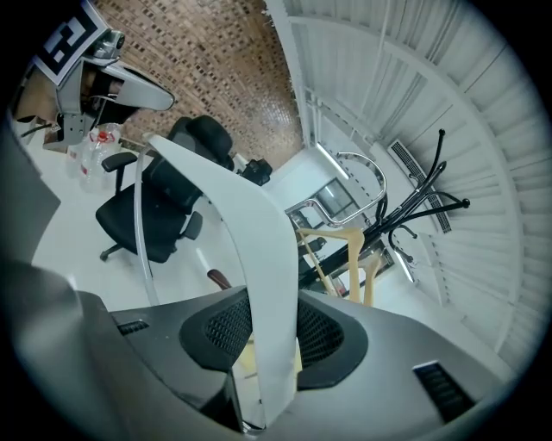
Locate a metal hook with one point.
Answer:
(382, 183)

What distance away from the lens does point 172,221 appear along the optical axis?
121.8 cm

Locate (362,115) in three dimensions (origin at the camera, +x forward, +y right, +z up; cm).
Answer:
(233.5, 218.9, 259.4)

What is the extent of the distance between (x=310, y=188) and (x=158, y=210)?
237.86 inches

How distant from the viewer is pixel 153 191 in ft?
3.824

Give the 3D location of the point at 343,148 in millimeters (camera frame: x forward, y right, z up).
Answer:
(4211, 2639, 2744)

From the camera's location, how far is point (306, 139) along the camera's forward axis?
5.243 m

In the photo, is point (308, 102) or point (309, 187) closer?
point (308, 102)

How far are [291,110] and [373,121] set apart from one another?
251.9cm

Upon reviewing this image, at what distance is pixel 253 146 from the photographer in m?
4.158

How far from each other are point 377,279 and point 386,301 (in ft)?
4.457

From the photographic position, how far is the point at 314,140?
18.061 feet

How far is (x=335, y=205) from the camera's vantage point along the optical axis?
19.890ft

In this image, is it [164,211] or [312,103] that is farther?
[312,103]

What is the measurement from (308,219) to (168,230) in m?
6.065

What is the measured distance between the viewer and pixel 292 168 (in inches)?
245.17

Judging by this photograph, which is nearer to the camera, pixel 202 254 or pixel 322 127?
pixel 202 254

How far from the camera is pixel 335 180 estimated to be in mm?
5963
